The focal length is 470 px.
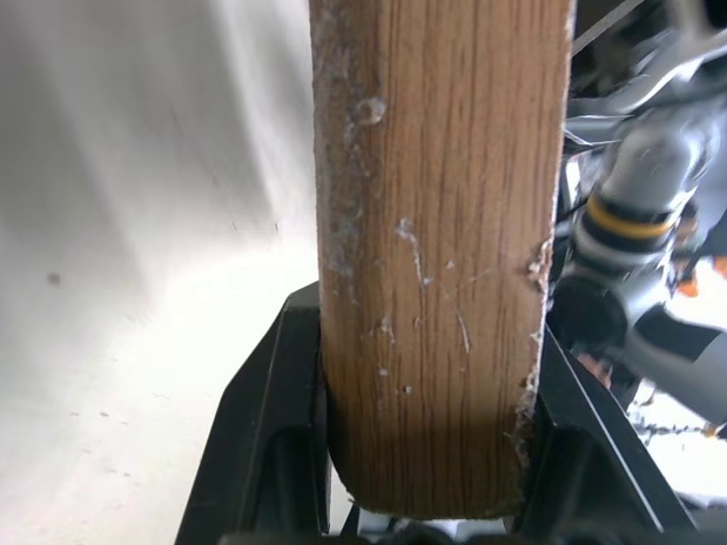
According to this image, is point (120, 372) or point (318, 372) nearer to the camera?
point (318, 372)

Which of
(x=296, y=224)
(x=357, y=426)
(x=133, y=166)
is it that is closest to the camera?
(x=357, y=426)

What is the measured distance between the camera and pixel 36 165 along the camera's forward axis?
11.8 centimetres

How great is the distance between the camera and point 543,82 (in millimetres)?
54

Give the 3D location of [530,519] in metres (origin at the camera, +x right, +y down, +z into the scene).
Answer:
(0.023, 0.034, 0.064)

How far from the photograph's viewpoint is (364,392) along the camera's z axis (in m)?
0.060

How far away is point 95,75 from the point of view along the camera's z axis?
0.135m

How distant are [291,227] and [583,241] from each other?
0.720ft

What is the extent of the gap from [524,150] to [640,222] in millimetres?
292

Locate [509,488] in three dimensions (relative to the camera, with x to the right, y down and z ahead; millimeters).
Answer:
(20, 30, 64)

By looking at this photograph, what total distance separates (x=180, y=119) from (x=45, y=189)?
57 mm

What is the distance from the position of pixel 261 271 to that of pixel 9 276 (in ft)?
0.302

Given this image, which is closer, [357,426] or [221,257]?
[357,426]

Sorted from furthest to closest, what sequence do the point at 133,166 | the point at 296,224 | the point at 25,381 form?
the point at 296,224 → the point at 133,166 → the point at 25,381

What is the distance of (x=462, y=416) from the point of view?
0.060m

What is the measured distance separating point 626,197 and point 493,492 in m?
0.286

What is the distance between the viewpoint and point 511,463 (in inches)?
2.46

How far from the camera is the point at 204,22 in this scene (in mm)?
176

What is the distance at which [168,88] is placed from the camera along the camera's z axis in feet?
0.521

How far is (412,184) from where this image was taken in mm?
55

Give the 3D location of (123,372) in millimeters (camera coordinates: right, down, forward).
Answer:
(-69, 29, 132)

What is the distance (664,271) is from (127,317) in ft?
1.113

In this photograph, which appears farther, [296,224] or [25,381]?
[296,224]
